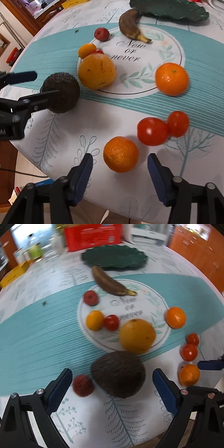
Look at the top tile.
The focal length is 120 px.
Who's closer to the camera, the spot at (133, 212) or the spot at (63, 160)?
spot at (133, 212)
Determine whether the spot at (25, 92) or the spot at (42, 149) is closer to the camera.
spot at (42, 149)
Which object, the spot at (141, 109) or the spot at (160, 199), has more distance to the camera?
spot at (141, 109)
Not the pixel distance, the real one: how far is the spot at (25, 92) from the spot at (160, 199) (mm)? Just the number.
355
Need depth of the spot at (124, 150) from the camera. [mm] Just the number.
117
